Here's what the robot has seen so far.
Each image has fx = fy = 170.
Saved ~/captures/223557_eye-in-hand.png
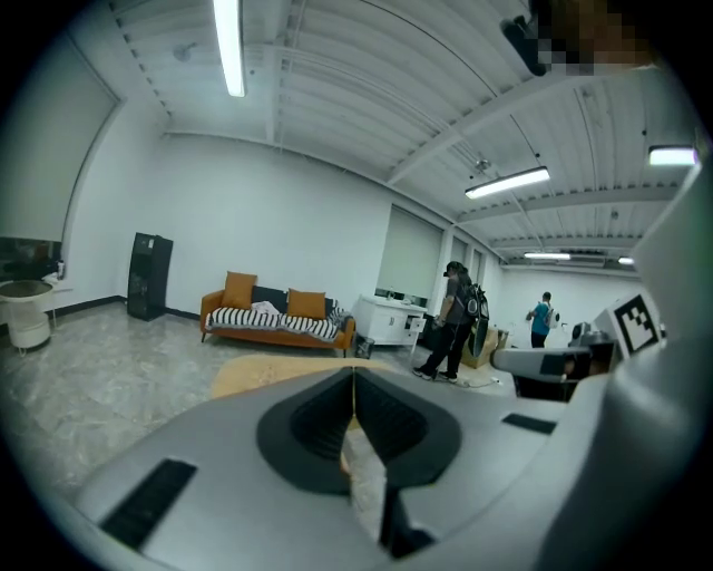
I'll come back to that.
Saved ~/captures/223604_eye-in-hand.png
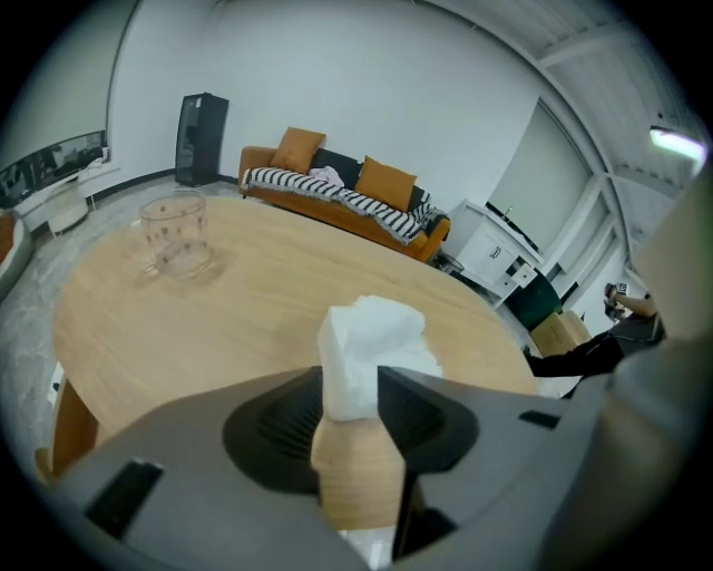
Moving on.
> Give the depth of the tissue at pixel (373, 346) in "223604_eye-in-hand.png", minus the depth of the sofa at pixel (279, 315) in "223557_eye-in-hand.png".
-180 centimetres
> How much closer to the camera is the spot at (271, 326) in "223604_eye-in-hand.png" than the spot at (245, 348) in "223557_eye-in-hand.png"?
143 centimetres
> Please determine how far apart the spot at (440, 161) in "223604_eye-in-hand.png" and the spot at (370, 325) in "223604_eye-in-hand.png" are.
189 centimetres
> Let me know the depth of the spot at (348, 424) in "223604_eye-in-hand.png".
12 centimetres
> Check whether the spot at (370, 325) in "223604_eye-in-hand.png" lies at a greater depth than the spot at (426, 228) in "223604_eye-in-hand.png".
no
